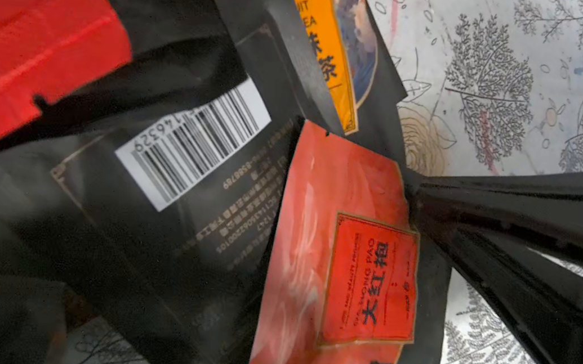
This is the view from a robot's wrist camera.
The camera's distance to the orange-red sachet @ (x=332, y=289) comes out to 11 cm.
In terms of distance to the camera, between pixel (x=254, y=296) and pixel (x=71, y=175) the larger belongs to pixel (x=254, y=296).
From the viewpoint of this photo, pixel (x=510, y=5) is 18 cm away.
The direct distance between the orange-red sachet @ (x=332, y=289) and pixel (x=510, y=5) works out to 15 cm.
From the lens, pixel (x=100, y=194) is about 8 cm away.
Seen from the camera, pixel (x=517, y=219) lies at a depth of 11 cm.
